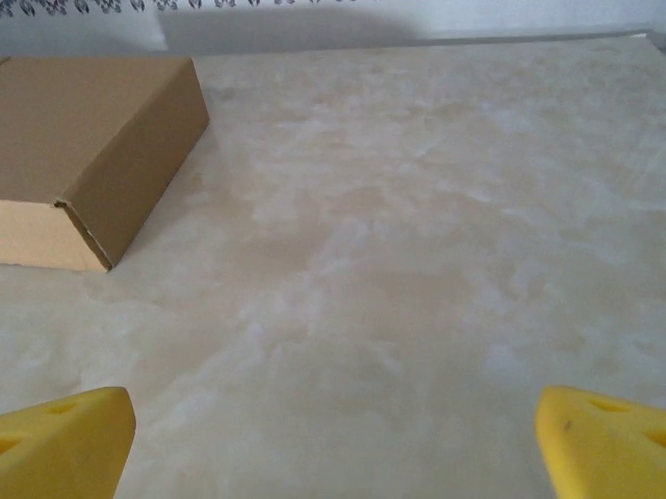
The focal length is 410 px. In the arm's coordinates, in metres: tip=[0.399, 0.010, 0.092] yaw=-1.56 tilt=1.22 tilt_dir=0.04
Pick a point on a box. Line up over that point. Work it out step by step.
Box: pixel (100, 130)
Where the gripper would land: (352, 496)
Gap right in the image ≈ -0.135 m
Gap up in the image ≈ 0.172 m
Image right, in the arm's axes = (cos(yaw), sin(yaw)) = (cos(-1.56), sin(-1.56)) = (0.011, -1.000)
Image up, in the arm's axes = (-sin(yaw), cos(yaw)) = (1.000, 0.011)
Move = gap right * image right + gap up * image up = -0.135 * (0.011, -1.000) + 0.172 * (1.000, 0.011) = (0.171, 0.137) m
New position = tip + move = (0.399, 0.010) + (0.171, 0.137) = (0.570, 0.147) m
Length of the move = sqrt(0.171^2 + 0.137^2) = 0.219 m
Lined up already (within 0.02 m)? 0.219 >= 0.02, so no
